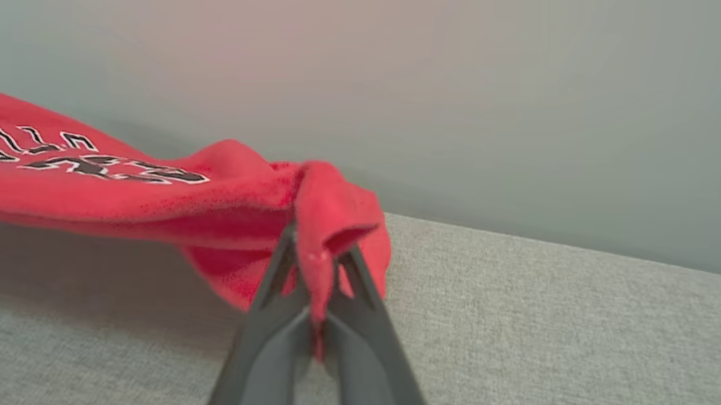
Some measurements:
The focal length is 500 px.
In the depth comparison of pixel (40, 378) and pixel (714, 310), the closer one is pixel (40, 378).
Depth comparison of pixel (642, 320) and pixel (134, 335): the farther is pixel (642, 320).
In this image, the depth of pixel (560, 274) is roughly 247 millimetres.
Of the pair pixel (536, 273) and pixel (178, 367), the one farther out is pixel (536, 273).
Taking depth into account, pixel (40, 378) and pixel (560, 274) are 227 millimetres apart.
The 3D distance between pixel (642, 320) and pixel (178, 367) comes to 198 millimetres.
